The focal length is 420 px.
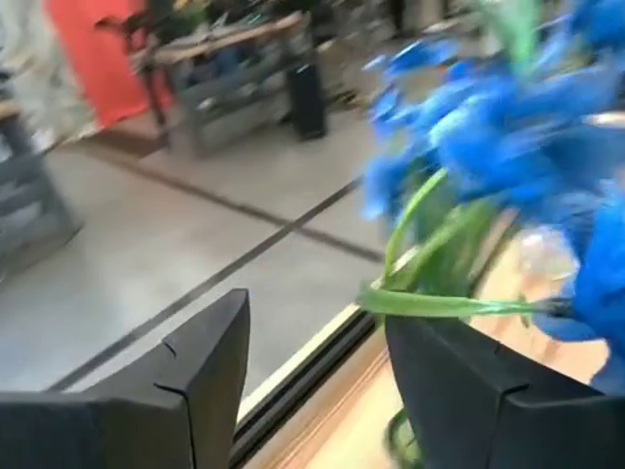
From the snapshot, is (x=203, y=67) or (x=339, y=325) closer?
(x=339, y=325)

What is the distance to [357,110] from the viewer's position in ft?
12.99

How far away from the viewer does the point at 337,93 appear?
13.555 ft

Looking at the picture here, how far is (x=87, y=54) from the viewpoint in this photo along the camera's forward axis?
4256 millimetres

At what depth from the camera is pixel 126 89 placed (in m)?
4.51

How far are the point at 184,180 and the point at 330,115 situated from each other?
1.53m

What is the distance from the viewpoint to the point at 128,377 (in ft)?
0.20

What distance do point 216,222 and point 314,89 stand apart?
1.45 m

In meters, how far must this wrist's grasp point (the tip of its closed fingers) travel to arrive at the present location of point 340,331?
0.30

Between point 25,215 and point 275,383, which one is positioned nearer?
point 275,383

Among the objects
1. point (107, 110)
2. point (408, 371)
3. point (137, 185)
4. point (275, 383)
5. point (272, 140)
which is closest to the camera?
point (408, 371)

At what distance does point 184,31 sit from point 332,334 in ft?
11.97

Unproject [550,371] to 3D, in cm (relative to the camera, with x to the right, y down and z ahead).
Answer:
(3.7, 2.1, 6.8)

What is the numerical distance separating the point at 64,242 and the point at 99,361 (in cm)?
129.1

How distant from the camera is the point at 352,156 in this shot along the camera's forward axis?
120.71 inches

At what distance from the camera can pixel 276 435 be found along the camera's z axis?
336 millimetres

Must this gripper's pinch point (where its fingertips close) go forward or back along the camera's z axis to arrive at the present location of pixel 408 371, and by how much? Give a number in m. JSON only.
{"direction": "back", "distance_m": 0.019}

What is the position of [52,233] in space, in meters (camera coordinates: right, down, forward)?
(-1.798, -0.005, 2.791)

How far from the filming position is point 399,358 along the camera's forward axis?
95 millimetres

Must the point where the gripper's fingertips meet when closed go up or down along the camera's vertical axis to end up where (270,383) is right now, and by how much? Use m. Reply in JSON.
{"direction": "down", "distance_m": 0.109}

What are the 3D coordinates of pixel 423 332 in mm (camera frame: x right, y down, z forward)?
(21, 19, 83)

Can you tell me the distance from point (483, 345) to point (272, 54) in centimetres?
398.9

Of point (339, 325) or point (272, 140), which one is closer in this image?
point (339, 325)

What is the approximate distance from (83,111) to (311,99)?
2899 mm

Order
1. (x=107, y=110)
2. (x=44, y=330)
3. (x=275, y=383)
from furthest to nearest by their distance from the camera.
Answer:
(x=107, y=110) → (x=44, y=330) → (x=275, y=383)

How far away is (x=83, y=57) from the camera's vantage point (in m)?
4.27

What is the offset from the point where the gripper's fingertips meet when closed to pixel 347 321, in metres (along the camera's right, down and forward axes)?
(0.030, 0.063, 0.299)
